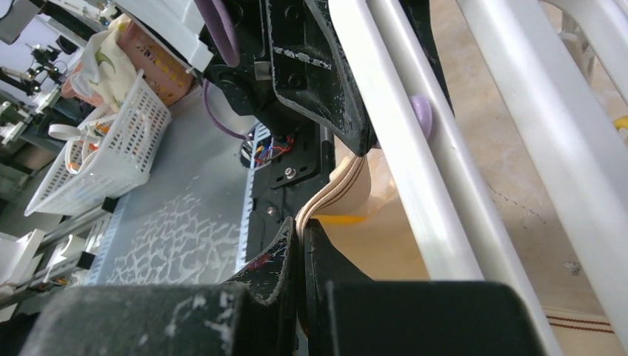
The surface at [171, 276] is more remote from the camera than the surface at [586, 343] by twenty-six centimetres.
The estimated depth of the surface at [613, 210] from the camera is eight centimetres.
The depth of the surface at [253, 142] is forty-eight centimetres.
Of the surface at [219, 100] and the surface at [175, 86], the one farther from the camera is the surface at [175, 86].
